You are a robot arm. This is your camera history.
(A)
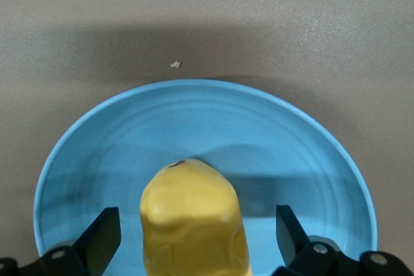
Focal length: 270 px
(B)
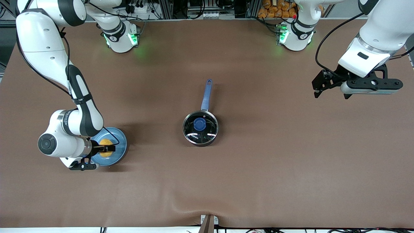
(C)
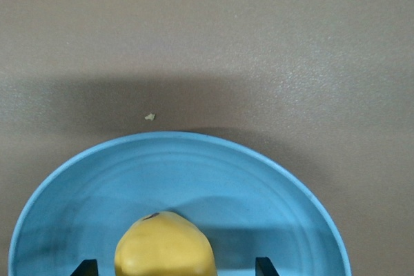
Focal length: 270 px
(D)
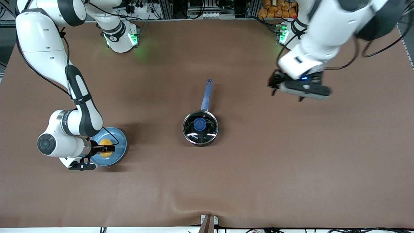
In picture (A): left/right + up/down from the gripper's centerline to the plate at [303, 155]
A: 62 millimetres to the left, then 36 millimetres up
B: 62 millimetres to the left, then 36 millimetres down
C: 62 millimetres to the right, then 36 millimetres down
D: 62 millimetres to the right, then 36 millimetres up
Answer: D: 62 millimetres to the right, then 36 millimetres up
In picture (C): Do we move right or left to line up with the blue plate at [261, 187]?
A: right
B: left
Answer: A: right
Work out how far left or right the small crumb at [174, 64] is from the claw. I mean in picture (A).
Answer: 13 millimetres to the left.
